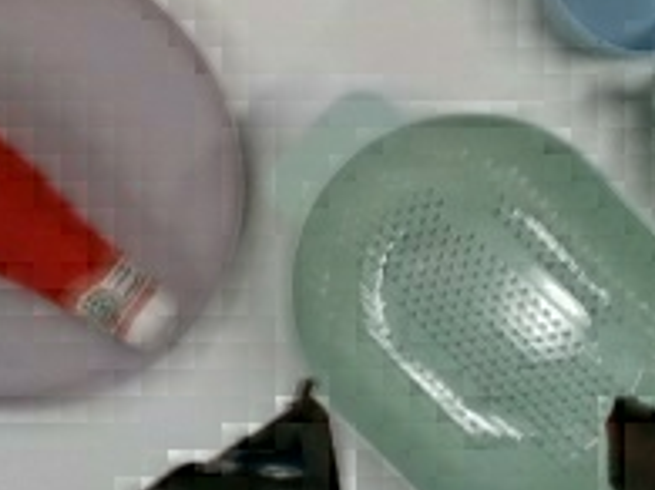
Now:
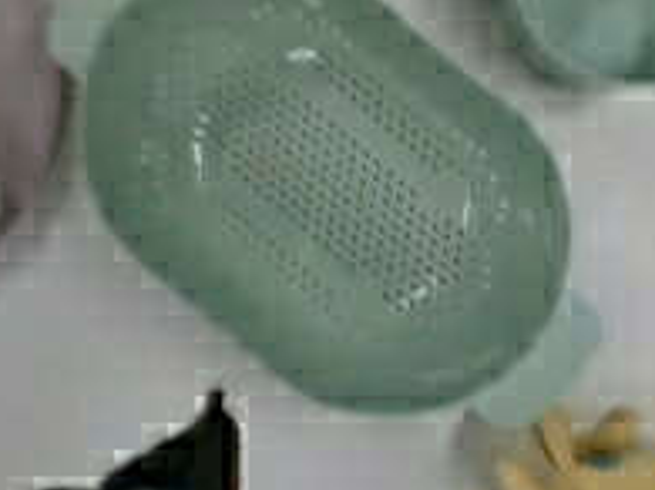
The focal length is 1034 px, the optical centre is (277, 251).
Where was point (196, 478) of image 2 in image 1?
on the gripper
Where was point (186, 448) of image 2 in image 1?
on the gripper
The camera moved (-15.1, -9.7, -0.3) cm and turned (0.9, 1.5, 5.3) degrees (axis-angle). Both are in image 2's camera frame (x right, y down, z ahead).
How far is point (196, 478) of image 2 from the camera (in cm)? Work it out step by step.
Match in image 1: it moves with the camera, so can't triangulate
Estimated depth ≈ 12.8 cm
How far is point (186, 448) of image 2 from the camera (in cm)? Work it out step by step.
Match in image 1: it moves with the camera, so can't triangulate
Estimated depth ≈ 13.6 cm
